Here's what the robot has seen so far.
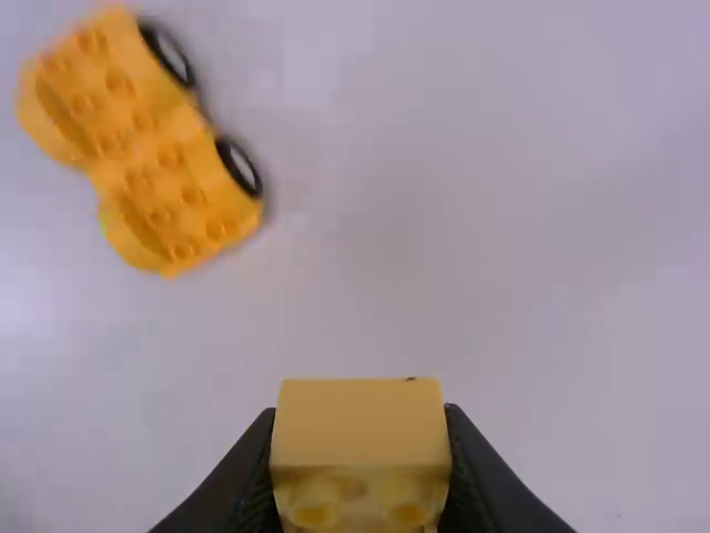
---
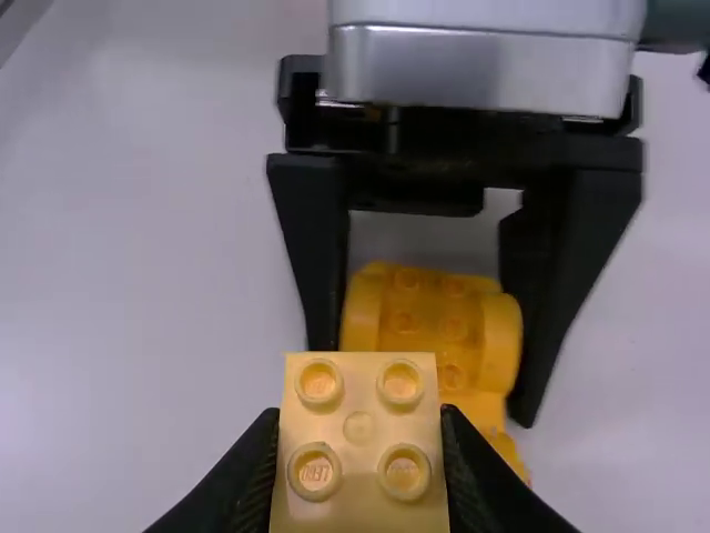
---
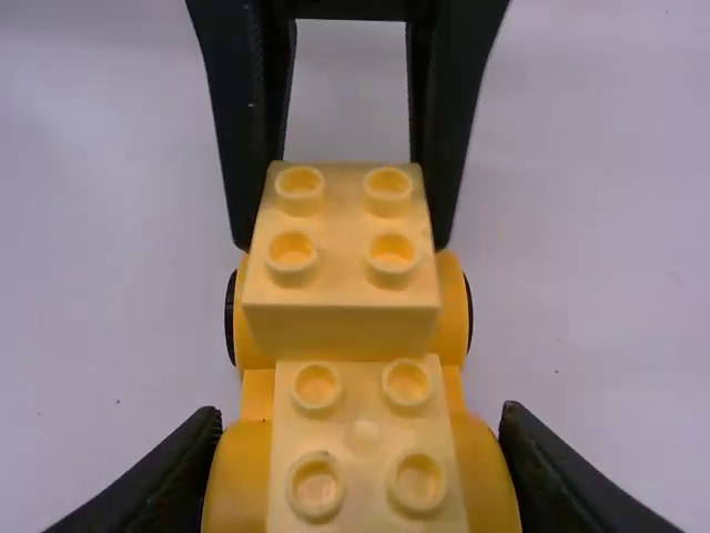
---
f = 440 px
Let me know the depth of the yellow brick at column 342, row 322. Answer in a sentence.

The estimated depth of the yellow brick at column 342, row 322 from the camera is 75mm.

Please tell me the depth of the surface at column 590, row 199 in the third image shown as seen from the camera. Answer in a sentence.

From where the picture was taken, the surface at column 590, row 199 in the third image shown is about 180mm away.

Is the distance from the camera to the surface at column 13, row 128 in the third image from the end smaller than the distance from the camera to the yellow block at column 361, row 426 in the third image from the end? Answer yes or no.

No.

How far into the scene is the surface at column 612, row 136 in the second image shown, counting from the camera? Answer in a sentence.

The z-distance from the camera to the surface at column 612, row 136 in the second image shown is 115mm.

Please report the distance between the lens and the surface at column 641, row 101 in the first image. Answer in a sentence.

The surface at column 641, row 101 in the first image is at a depth of 184mm.

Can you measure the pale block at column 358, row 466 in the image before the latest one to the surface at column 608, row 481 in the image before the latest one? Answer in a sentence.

Going straight from the pale block at column 358, row 466 in the image before the latest one to the surface at column 608, row 481 in the image before the latest one covers 107mm.

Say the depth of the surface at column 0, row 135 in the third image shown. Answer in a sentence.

Seen from the camera, the surface at column 0, row 135 in the third image shown lies at a depth of 180mm.

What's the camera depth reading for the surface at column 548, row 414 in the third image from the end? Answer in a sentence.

The surface at column 548, row 414 in the third image from the end has a depth from the camera of 222mm.

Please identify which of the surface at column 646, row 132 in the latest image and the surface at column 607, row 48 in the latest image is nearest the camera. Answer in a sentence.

In the depth comparison of the surface at column 646, row 132 in the latest image and the surface at column 607, row 48 in the latest image, the closer one is the surface at column 646, row 132 in the latest image.

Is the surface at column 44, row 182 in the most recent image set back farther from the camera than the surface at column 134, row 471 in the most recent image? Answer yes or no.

Yes.

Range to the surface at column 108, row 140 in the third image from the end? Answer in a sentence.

By my estimate, the surface at column 108, row 140 in the third image from the end is 169mm from the camera.

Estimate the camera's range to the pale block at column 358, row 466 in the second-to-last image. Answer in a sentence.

The distance from the camera to the pale block at column 358, row 466 in the second-to-last image is 81mm.

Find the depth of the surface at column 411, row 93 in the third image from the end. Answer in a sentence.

The camera is separated from the surface at column 411, row 93 in the third image from the end by 185mm.

